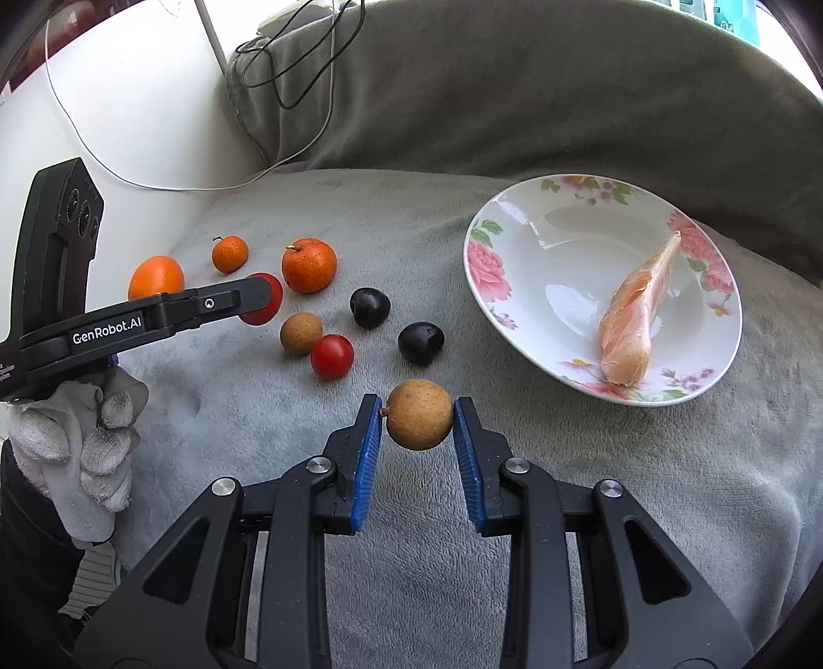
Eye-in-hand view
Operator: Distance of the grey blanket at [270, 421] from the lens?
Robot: 163 millimetres
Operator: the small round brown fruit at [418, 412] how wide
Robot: 25 millimetres
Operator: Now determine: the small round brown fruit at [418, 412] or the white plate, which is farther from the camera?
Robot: The white plate
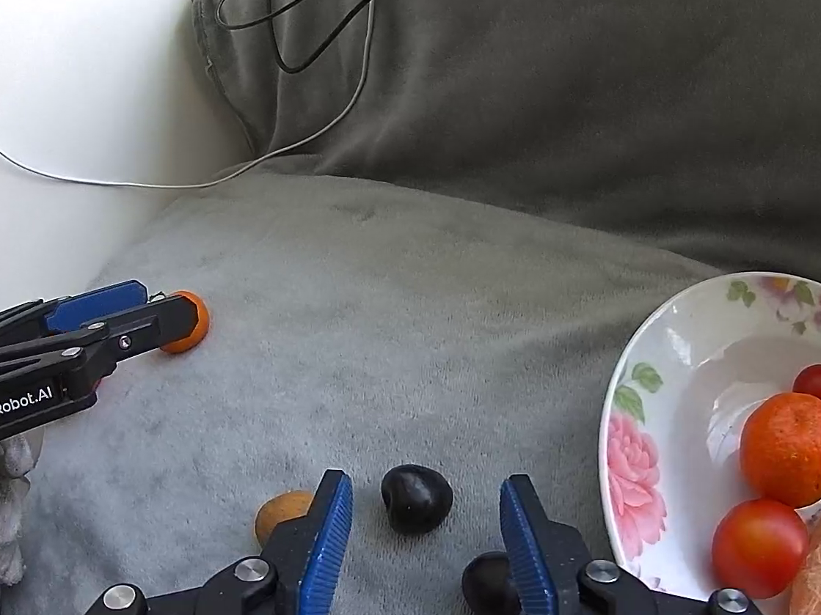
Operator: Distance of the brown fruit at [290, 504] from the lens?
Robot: 146 millimetres
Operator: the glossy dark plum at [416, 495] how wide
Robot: 23 millimetres
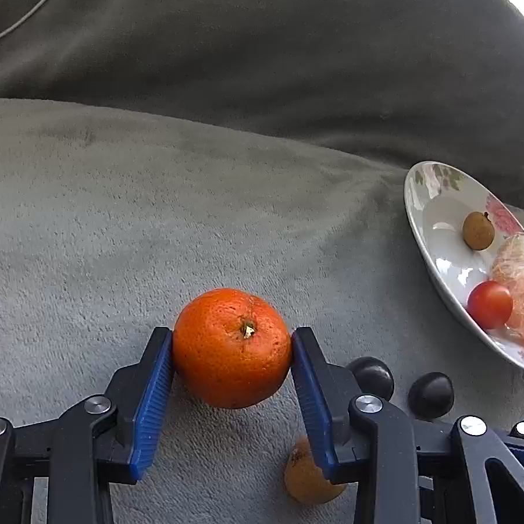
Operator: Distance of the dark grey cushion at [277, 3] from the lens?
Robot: 193 millimetres
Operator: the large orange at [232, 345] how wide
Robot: 37 millimetres
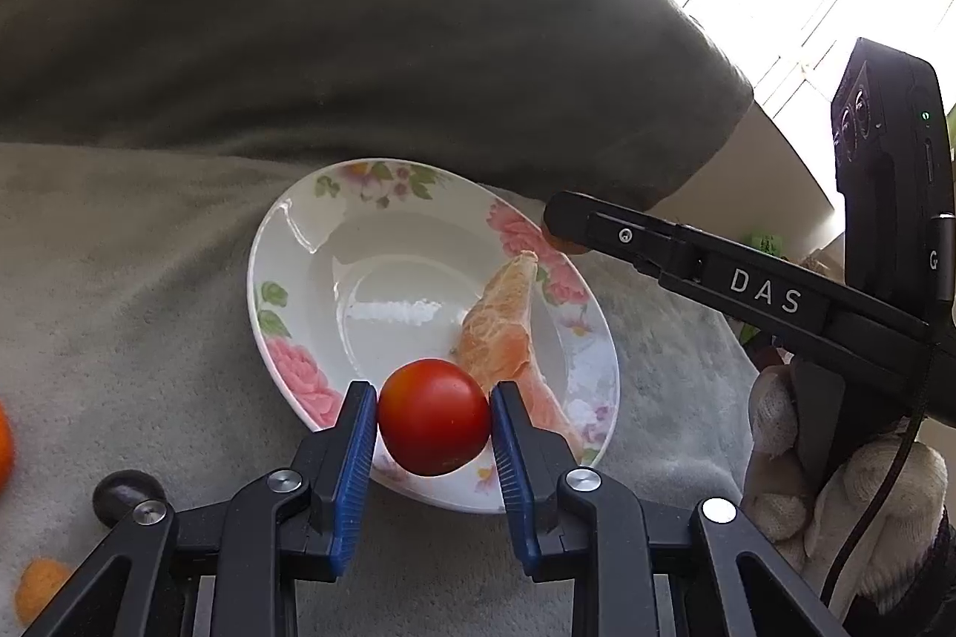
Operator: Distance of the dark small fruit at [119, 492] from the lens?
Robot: 98 millimetres
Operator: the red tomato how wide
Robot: 29 millimetres
